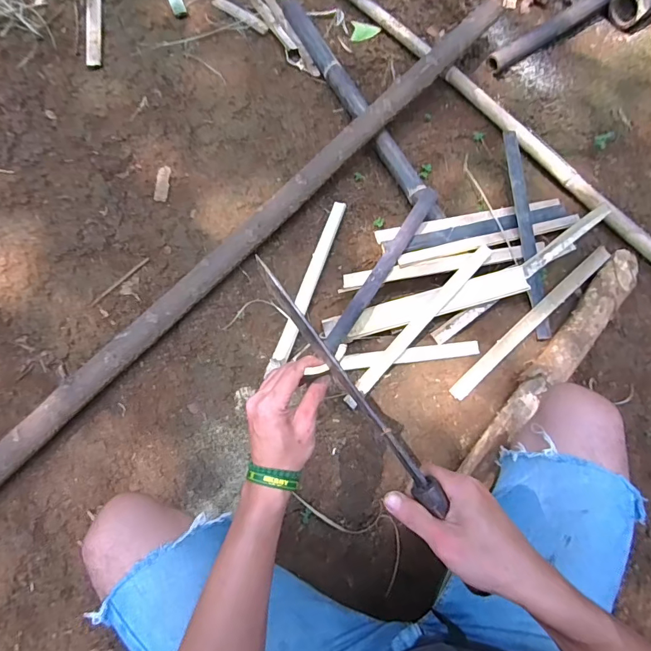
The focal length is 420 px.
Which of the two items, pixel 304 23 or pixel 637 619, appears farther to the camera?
pixel 304 23

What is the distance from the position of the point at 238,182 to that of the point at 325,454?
628mm

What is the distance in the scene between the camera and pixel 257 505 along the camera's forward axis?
16.34 inches

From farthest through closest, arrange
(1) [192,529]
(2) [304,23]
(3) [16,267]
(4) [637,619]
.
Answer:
(2) [304,23], (3) [16,267], (4) [637,619], (1) [192,529]

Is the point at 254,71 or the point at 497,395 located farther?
the point at 254,71

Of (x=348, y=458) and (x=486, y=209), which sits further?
(x=486, y=209)

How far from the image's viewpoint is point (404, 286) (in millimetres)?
901

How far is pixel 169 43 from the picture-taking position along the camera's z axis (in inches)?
41.30

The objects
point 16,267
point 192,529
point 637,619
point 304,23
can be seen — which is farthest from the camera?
point 304,23

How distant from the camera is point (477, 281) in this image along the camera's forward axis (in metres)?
0.87

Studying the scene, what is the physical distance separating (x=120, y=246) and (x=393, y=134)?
2.206ft

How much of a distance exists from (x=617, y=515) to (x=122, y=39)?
136.6cm

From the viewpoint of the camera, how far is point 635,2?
0.99m

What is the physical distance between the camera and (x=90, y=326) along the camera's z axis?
0.89 meters

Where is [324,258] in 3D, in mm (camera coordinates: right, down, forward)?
(-3, -144, 913)

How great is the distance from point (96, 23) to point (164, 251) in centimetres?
63.5

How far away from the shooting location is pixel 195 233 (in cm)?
94.1

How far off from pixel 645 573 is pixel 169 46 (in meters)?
1.50

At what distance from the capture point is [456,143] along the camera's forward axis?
38.96 inches

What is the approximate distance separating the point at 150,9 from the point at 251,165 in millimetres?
521

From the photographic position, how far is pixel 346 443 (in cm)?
81.5

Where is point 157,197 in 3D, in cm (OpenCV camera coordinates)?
(-38.2, -29.2, 96.4)

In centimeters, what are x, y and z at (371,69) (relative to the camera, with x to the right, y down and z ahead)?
(11.4, -63.3, 105.2)
